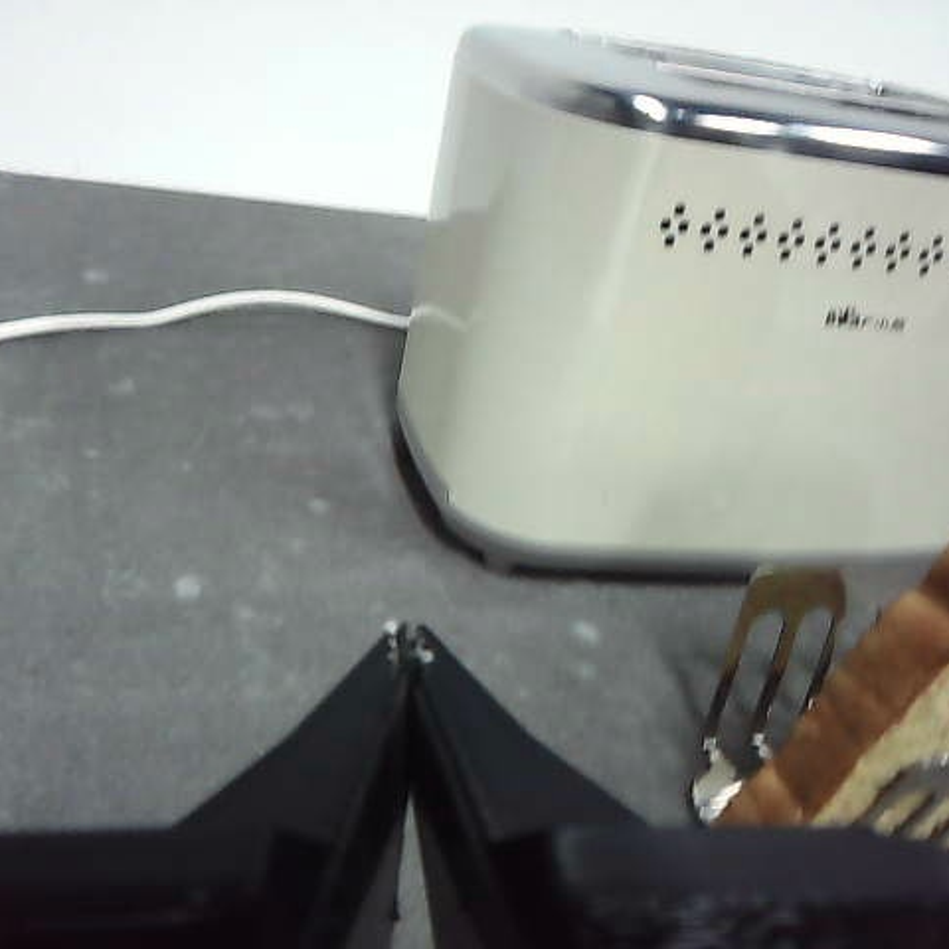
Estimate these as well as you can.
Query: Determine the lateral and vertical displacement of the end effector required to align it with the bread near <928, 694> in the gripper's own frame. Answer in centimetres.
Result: Move the gripper 10.3 centimetres to the right and 3.1 centimetres down.
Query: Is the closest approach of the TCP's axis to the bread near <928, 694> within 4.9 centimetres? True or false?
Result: False.
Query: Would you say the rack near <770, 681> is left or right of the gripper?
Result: Looks like right.
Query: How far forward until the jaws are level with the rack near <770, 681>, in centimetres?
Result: 14.4 centimetres ahead.
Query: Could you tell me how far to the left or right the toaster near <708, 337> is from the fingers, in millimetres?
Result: Estimate: 97 millimetres to the right.
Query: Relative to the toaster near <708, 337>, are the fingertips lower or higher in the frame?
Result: In the frame, the fingertips appear lower than the toaster near <708, 337>.
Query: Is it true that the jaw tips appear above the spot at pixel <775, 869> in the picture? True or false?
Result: True.
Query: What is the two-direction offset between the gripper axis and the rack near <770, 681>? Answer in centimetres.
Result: The sideways and vertical offset from the gripper's axis to the rack near <770, 681> is 12.1 centimetres to the right and 9.9 centimetres down.
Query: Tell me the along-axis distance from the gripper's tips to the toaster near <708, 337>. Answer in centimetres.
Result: Still 17.3 centimetres.
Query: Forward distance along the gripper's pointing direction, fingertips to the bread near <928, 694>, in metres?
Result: Roughly 0.037 metres ahead of the tips.
